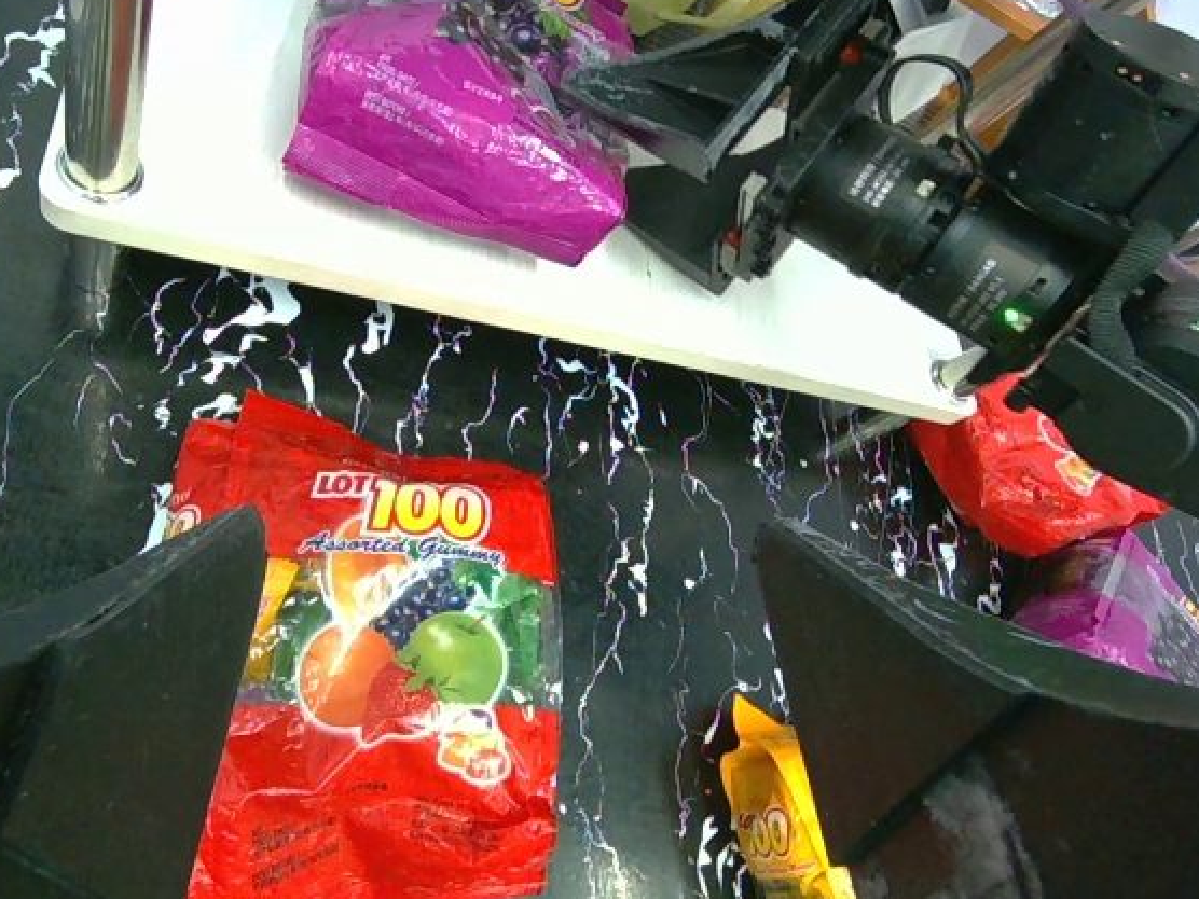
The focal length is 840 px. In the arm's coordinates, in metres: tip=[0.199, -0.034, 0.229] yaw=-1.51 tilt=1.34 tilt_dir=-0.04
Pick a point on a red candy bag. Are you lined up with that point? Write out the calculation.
Red candy bag: pixel (376, 718)
Where the gripper would land if lowered vertically: (312, 673)
Offset right in the picture: about 0.022 m
Offset up in the picture: about -0.014 m
Picture right, in the arm's axes = (cos(yaw), sin(yaw)) = (cos(-1.51), sin(-1.51)) = (0.061, -0.998)
Picture up, in the arm's axes = (-sin(yaw), cos(yaw)) = (0.998, 0.061)
Move = offset right * picture right + offset up * picture up = 0.022 * (0.061, -0.998) + (-0.014) * (0.998, 0.061) = (-0.013, -0.023) m
Goal = tip + move = (0.199, -0.034) + (-0.013, -0.023) = (0.186, -0.057) m
Distance to move = sqrt((-0.013)^2 + (-0.023)^2) = 0.026 m
Lined up (within 0.02 m)? 0.026 >= 0.02, so no
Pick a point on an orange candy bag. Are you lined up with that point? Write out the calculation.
Orange candy bag: pixel (783, 848)
Where the gripper would land if lowered vertically: (312, 673)
Offset right in the picture: about 0.213 m
Offset up in the picture: about -0.053 m
Picture right, in the arm's axes = (cos(yaw), sin(yaw)) = (cos(-1.51), sin(-1.51)) = (0.061, -0.998)
Picture up, in the arm's axes = (-sin(yaw), cos(yaw)) = (0.998, 0.061)
Move = offset right * picture right + offset up * picture up = 0.213 * (0.061, -0.998) + (-0.053) * (0.998, 0.061) = (-0.040, -0.216) m
Goal = tip + move = (0.199, -0.034) + (-0.040, -0.216) = (0.159, -0.250) m
Distance to move = sqrt((-0.040)^2 + (-0.216)^2) = 0.220 m
Lined up (within 0.02 m)? 0.220 >= 0.02, so no
